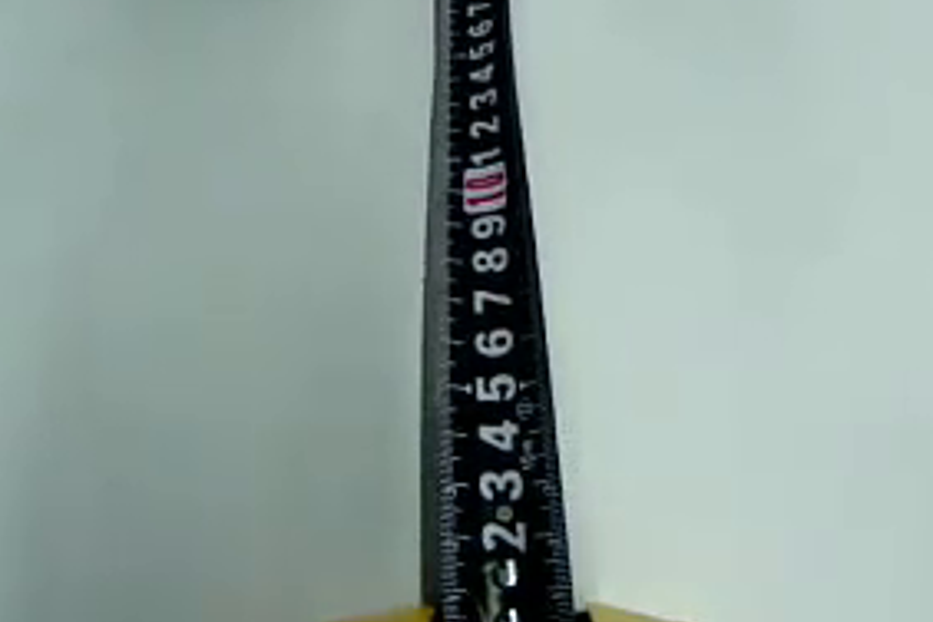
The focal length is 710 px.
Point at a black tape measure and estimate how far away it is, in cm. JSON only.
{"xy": [507, 597], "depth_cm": 11.4}
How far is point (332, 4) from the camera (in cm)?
21.0
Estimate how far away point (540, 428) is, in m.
0.13
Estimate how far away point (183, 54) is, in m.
0.20
